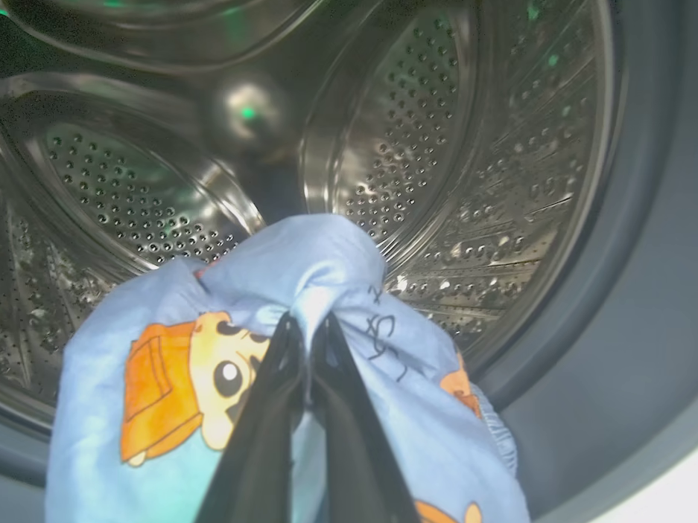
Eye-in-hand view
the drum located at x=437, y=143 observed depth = 15.3 inches
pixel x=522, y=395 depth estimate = 6.8 inches
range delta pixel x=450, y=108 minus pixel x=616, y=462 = 9.4 inches
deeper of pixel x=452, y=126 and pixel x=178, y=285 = Pixel x=452, y=126
